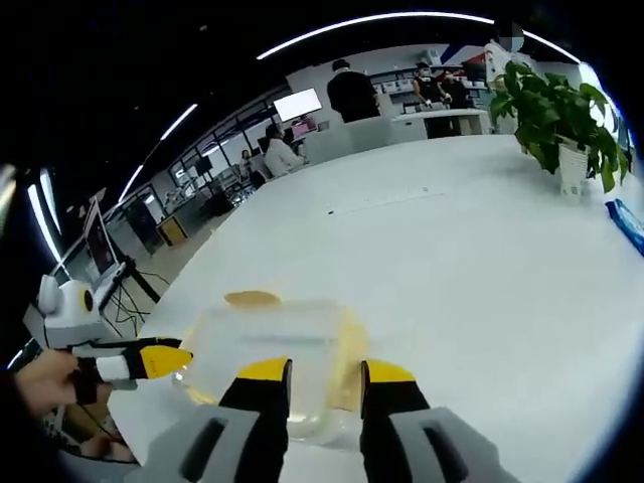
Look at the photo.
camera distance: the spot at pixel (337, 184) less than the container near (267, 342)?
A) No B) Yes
A)
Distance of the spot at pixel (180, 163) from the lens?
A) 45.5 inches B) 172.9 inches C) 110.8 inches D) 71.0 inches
B)
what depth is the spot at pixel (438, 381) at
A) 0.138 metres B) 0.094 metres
A)
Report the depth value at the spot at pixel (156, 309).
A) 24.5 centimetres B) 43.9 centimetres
B)
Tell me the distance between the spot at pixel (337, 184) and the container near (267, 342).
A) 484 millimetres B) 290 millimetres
A)
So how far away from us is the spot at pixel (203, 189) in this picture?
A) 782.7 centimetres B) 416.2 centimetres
B)
